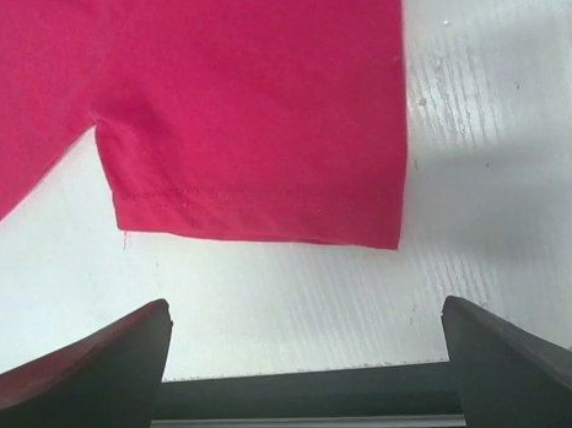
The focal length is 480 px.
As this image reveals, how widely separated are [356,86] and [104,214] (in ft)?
0.527

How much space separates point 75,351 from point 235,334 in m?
0.159

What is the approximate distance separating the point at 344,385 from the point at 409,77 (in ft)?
0.483

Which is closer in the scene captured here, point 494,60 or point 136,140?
point 494,60

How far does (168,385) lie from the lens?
286 millimetres

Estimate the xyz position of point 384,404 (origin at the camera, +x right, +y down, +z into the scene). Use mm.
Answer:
(49, 94, 227)

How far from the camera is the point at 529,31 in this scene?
16.6cm

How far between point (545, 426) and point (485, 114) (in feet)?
0.414

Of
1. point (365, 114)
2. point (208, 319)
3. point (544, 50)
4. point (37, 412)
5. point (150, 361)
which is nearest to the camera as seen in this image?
point (37, 412)

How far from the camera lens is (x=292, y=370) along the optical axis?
0.796ft

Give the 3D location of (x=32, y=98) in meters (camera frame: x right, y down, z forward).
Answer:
(-0.139, -0.063, 0.274)

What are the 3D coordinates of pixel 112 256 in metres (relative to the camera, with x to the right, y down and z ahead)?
(-0.100, 0.025, 0.279)

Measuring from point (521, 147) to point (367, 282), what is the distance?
0.277ft

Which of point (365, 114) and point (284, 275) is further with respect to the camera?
point (284, 275)

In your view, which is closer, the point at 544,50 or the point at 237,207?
the point at 544,50

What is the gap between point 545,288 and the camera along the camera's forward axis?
18.1cm

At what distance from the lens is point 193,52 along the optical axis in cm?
22.1

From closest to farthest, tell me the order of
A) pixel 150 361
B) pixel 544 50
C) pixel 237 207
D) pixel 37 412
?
pixel 37 412, pixel 150 361, pixel 544 50, pixel 237 207

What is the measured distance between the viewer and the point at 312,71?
19.7 cm

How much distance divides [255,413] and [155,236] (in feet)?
0.372

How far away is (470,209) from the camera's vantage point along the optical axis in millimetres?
187

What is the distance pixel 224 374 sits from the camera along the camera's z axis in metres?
0.265

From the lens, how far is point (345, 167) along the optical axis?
7.89 inches
